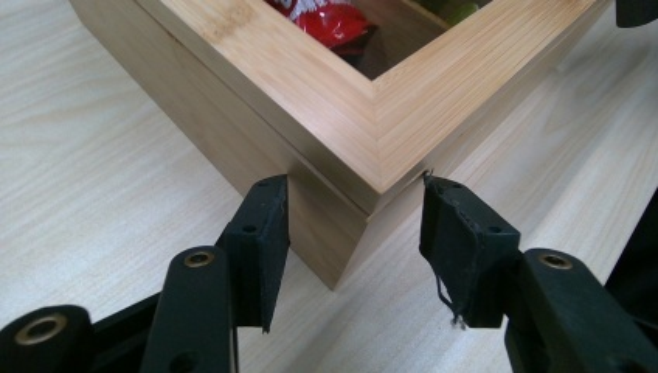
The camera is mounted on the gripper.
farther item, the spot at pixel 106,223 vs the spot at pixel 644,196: the spot at pixel 644,196
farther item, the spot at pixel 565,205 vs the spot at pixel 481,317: the spot at pixel 565,205
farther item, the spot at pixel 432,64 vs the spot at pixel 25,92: the spot at pixel 25,92
